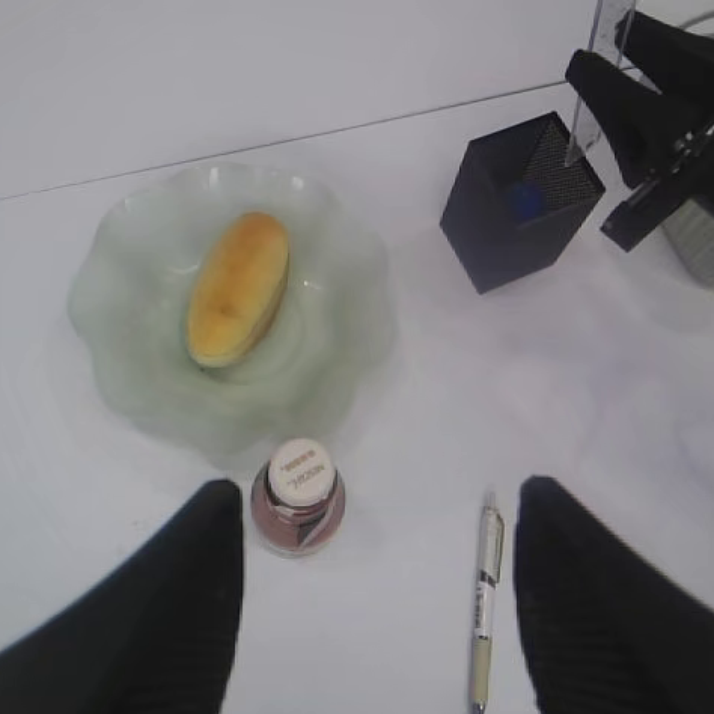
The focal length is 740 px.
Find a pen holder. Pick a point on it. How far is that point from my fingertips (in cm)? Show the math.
Where the fingertips would meet: pixel (380, 532), depth ~ 12.0 cm
Pen holder: pixel (497, 204), depth ~ 49.3 cm
Forward = object depth - fingertip depth = 49.3 - 12.0 = 37.3 cm
Right of the fingertips ~ 8.5 cm
Down from the fingertips ~ -12.0 cm
Distance = sqrt(forward**2 + right**2 + down**2) = sqrt(37.3**2 + 8.5**2 + (-12.0)**2) = 40.1 cm
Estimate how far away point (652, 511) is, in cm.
53.4
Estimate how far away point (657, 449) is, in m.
0.552
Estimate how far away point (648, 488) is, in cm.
54.0
